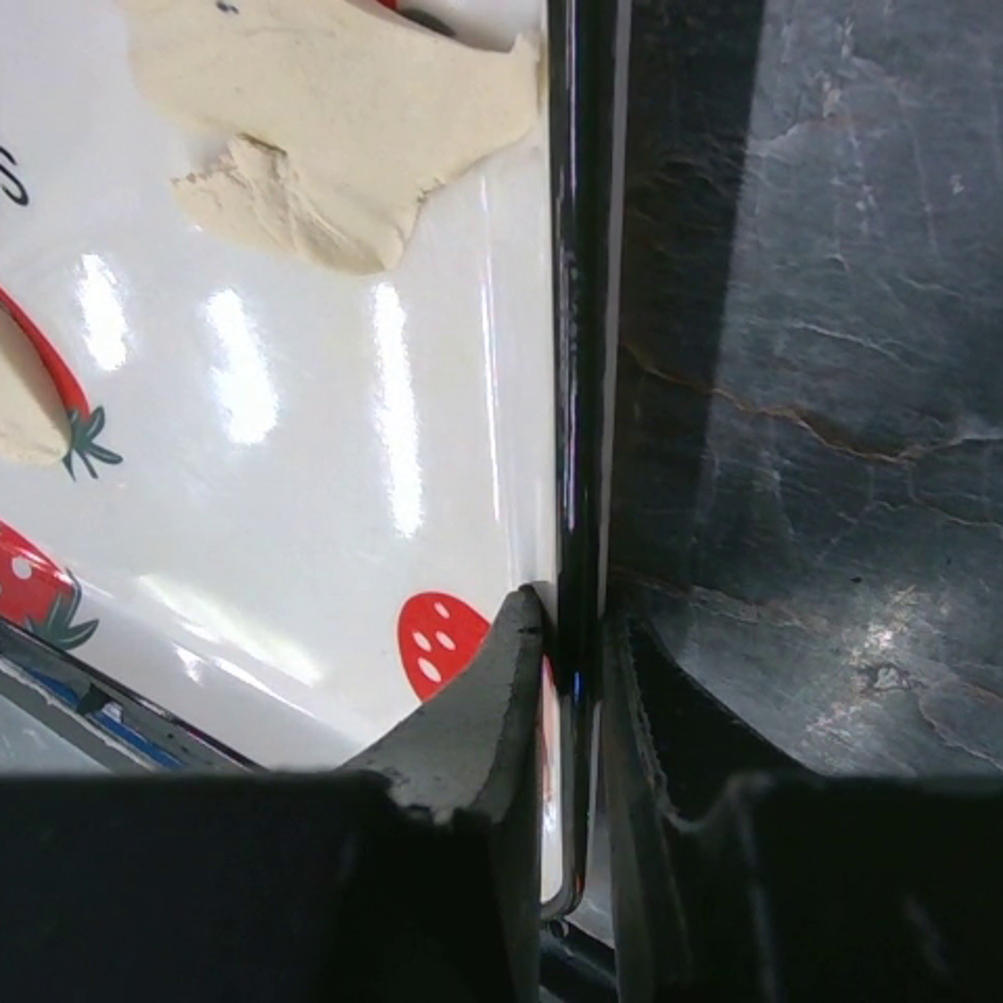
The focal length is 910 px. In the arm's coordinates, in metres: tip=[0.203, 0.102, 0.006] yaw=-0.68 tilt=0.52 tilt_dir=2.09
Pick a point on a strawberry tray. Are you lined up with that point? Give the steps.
Strawberry tray: at (218, 590)
Spot straight below the gripper: (587, 597)
Error right in the image ≈ -0.099 m
Error up in the image ≈ -0.044 m
Image right, in the arm's axes = (cos(yaw), sin(yaw)) = (cos(-0.68), sin(-0.68)) = (0.778, -0.629)
Image up, in the arm's axes = (-sin(yaw), cos(yaw)) = (0.629, 0.778)
Move = error right × image right + error up × image up = -0.099 × (0.778, -0.629) + (-0.044) × (0.629, 0.778) = (-0.105, 0.028) m
Target = tip + move = (0.203, 0.102) + (-0.105, 0.028) = (0.098, 0.130) m
Length of the move = √((-0.105)² + 0.028²) = 0.109 m
Lined up (within 0.02 m)? 0.109 ≥ 0.02, so no
